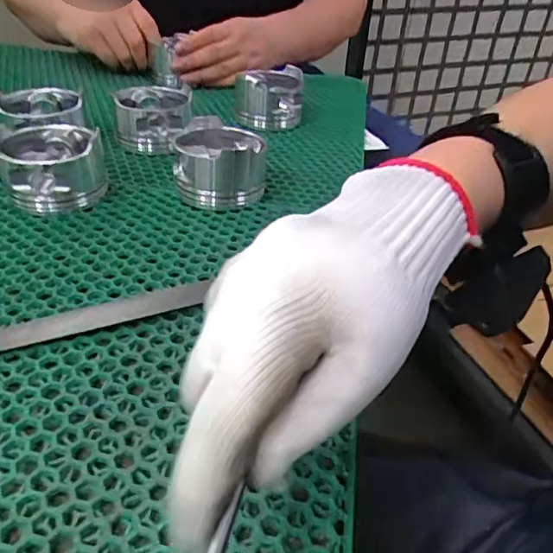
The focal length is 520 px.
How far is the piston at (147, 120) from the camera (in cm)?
52.5
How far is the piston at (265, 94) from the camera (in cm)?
60.0
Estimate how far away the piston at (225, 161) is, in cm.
44.5
